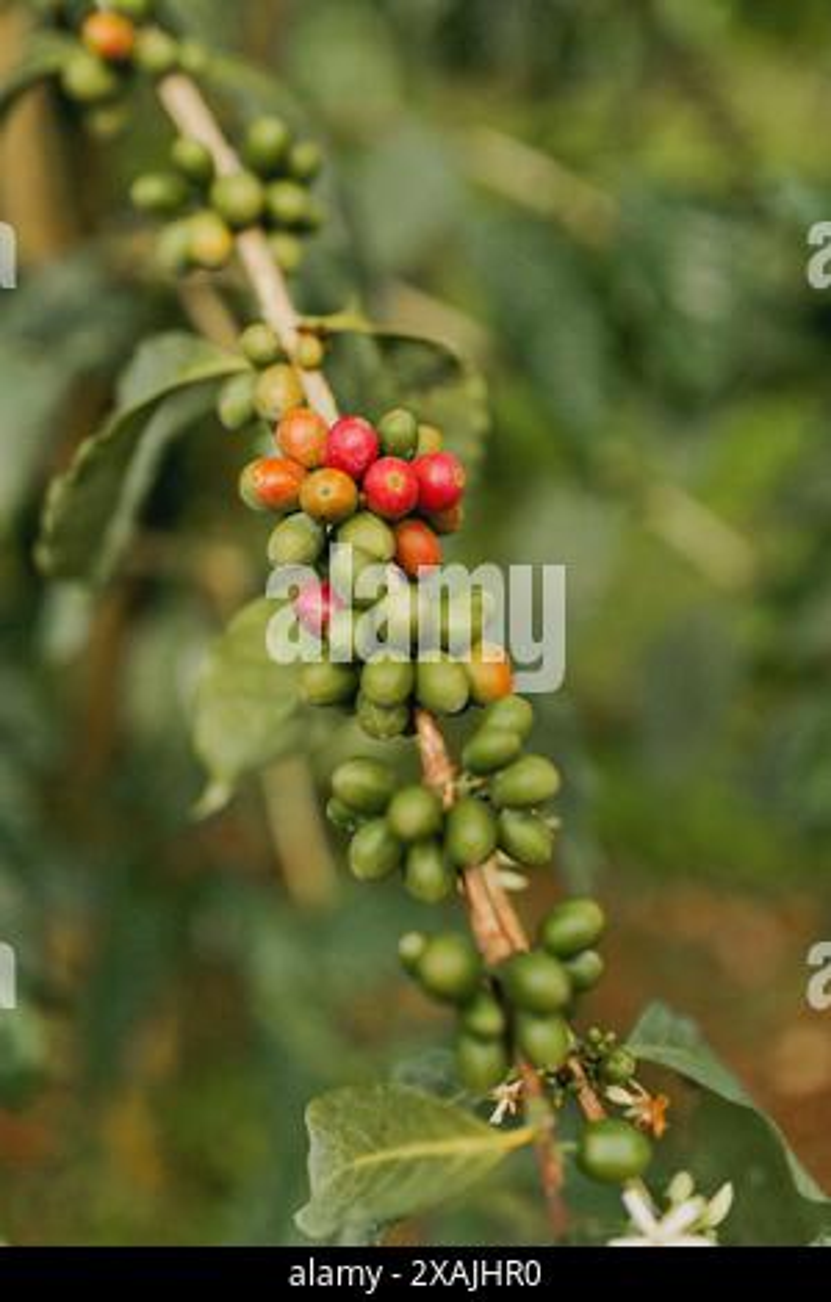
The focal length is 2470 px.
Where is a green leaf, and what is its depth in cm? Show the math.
Pixel: (128, 455)
Opposite edges: (51, 574), (198, 339)
Span in pixels = sqrt((198 - 51)^2 + (574 - 339)^2) = 277 px
Actual span: about 6.9 cm
Distance = focal length * actual span / span in pixels = 2470 * 6.9 / 277 = 61.5 cm
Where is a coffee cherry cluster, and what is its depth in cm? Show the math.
Pixel: (511, 993)
Opposite edges: (461, 1018), (602, 929)
Span in pixels = sqrt((602 - 461)^2 + (1018 - 929)^2) = 167 px
Actual span: about 3.3 cm
Distance = focal length * actual span / span in pixels = 2470 * 3.3 / 167 = 48.8 cm
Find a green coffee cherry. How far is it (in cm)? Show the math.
Pixel: (613, 1151)
Opposite edges: (580, 1145), (649, 1159)
Span in pixels = sqrt((649 - 580)^2 + (1159 - 1145)^2) = 70 px
Actual span: about 1.4 cm
Distance = focal length * actual span / span in pixels = 2470 * 1.4 / 70 = 49.4 cm
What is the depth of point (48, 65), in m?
0.657
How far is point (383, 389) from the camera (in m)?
0.620
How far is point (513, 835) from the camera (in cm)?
50.3
